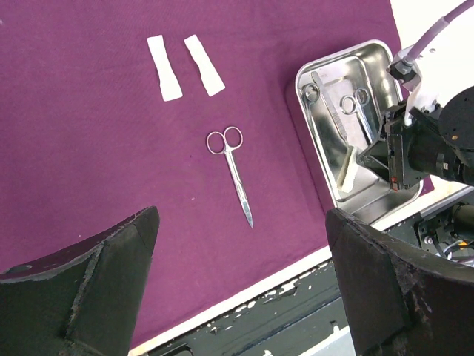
How far should you strafe to line up with the purple cloth at (94, 148) (cm)? Answer in JSON. Use signs: + is left.
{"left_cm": 16.8}
how far ahead along the gripper direction is the white strip at (170, 87)
Give it in cm. Answer in JSON.
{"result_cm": 22.4}
By how much should the gripper move forward to bring its tips level with the scissors at (227, 148) (cm)? Answer in JSON.
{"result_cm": 18.9}
remaining end effector advance to the purple cloth at (94, 148) (cm)? Answer in JSON.
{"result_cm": 15.2}
